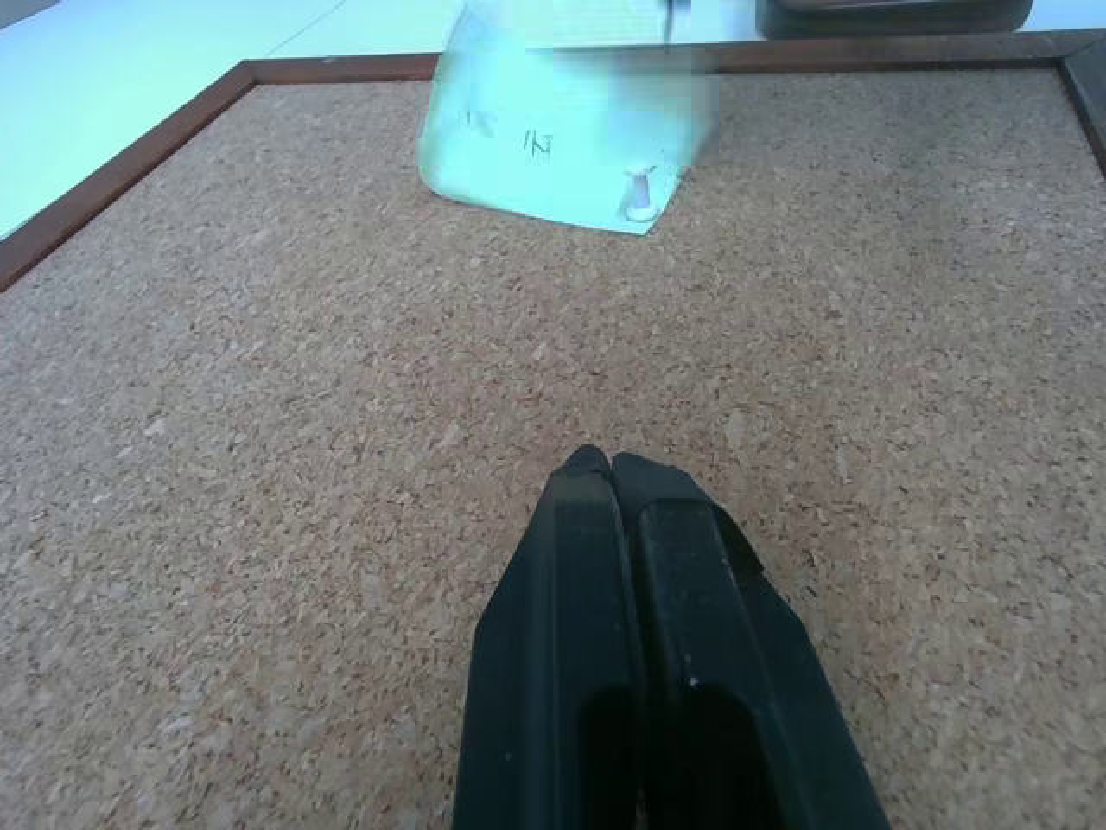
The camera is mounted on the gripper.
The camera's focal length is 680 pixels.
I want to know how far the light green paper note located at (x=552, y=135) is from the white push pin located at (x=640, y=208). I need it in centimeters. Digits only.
4.5
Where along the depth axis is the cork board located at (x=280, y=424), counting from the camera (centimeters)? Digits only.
13.0
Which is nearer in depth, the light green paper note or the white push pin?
white push pin
